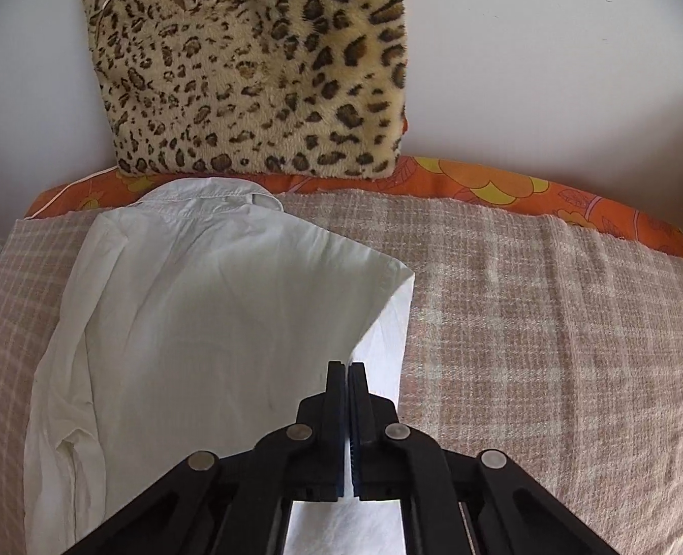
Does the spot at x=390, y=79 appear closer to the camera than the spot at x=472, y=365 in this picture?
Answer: no
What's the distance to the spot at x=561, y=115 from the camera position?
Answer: 10.3in
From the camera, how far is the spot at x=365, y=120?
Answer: 9.9in
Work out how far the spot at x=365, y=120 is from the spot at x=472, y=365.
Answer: 8.5in
